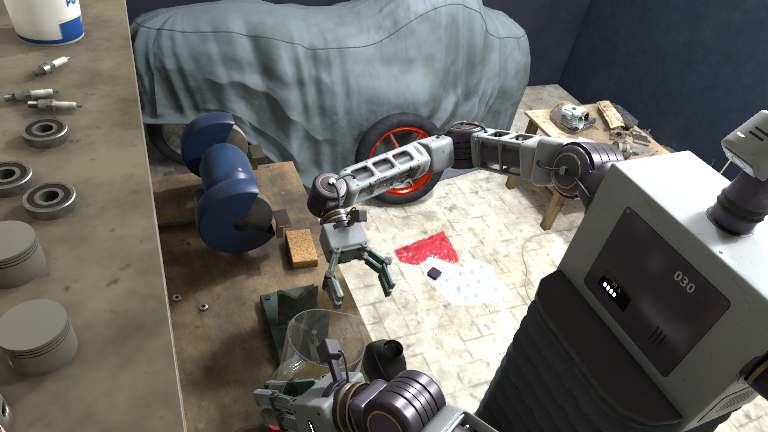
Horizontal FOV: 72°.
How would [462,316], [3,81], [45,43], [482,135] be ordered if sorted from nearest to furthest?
[3,81], [45,43], [482,135], [462,316]

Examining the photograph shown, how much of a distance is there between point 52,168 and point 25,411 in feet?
1.077

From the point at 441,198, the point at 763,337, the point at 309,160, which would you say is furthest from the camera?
the point at 441,198

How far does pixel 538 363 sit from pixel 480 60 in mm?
2170

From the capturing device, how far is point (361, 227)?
3.374 feet

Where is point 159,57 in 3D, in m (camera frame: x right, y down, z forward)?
(-0.973, -0.687, 2.291)

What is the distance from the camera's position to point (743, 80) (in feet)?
9.769

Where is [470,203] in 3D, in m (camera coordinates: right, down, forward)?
(0.491, -0.071, 2.998)

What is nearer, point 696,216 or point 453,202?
point 696,216

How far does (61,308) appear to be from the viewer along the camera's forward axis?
0.456 m

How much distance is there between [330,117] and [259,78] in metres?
0.398

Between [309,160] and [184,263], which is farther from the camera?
[309,160]

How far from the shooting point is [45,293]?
51.2 cm

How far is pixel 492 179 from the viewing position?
320.2cm

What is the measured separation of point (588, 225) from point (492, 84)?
220.9cm

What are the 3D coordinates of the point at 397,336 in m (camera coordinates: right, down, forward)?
(0.057, 0.513, 2.247)

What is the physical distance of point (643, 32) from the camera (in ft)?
11.549

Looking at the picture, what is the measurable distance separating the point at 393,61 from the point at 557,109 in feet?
3.203

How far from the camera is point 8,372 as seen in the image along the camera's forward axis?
17.67 inches

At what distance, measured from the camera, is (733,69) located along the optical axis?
9.904ft

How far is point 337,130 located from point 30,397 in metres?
2.344

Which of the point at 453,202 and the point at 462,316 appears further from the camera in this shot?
the point at 453,202

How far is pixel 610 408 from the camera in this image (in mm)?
837
